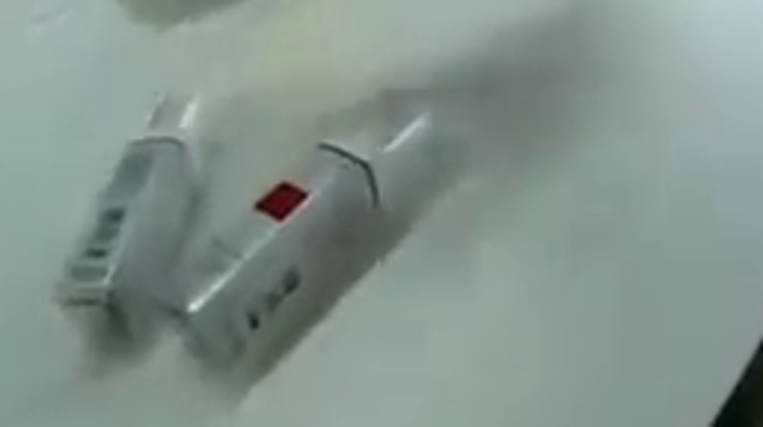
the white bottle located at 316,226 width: 1.7 inches
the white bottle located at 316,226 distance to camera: 8.1 inches
